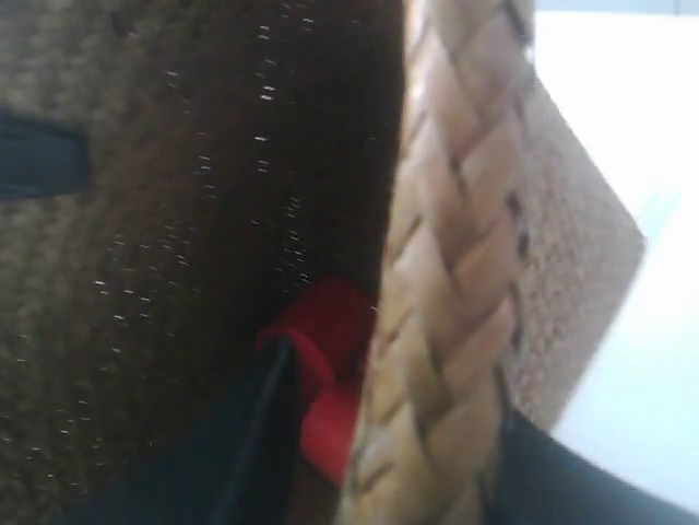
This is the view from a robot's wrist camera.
1. Compute the depth of point 665,438 in camera coordinates. Answer in m.
0.368
2. What distance separates point 697,181 from the camera? Answer in m.
0.491
3. Estimate the camera's range to point 607,41. Answer in m.
0.655
4. Is point 639,313 set back farther from the camera than point 600,59? (Y/N)
N
5. What depth would a depth sensor at the camera report for point 671,373? Answer in m.
0.394
6. For this image, determine the depth of point 687,441. Answer in m.
0.363
